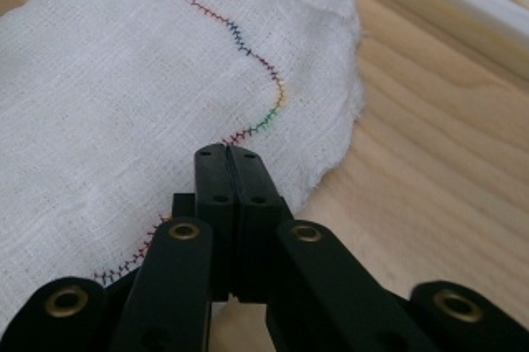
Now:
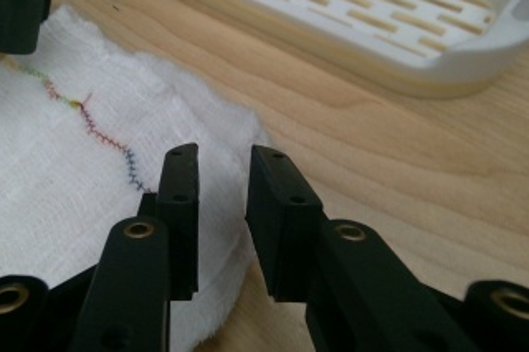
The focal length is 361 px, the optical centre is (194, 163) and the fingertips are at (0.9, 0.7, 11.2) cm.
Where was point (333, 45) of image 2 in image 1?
[465, 17]
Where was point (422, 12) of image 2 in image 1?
out of view
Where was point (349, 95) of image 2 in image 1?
[473, 75]
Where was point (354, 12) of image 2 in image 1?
out of view
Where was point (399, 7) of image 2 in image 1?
out of view
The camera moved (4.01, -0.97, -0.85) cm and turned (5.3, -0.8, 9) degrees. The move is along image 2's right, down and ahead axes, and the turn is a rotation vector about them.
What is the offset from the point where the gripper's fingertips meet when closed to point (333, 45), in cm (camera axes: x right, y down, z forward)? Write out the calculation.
In image 1: (465, 17)
Lens distortion: small
Without the rotation = (465, 17) rotated by (-5.3, 0.8, -9) degrees = (440, 14)
Shift in x = 440 - 333 = 107 px
Pixels from centre = 440 - 194 = 246 px
Depth = (focal length * move right - pixels from centre * move ahead) / shift = (361 * 4.01 - 246 * (-0.85)) / 107 = (1447.61 - (-209.1)) / 107 = 1656.71 / 107 = 15.5 cm
Right of the camera = (x - centre x) * depth / focal length = (333 - 194) * 15.5 / 361 = 6.0 cm
Down from the camera = (y - centre y) * depth / focal length = (45 - 163) * 15.5 / 361 = -5.1 cm
Offset = (right, down, depth) - fingertips = (6.0, -5.1, 15.5) - (0.9, 0.7, 11.2) = (5.1, -5.8, 4.3) cm
Between the fingers? no
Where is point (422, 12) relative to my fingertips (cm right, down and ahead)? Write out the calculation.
In image 1: out of view, so can't triangulate
Depth by eye ≈ 15.4 cm
Right of the camera = (x - centre x) * depth / focal length = (422 - 194) * 15.4 / 361 = 9.7 cm
Down from the camera = (y - centre y) * depth / focal length = (12 - 163) * 15.4 / 361 = -6.4 cm
Offset = (right, down, depth) - fingertips = (9.7, -6.4, 15.4) - (0.9, 0.7, 11.2) = (8.8, -7.1, 4.2) cm
Between the fingers? no
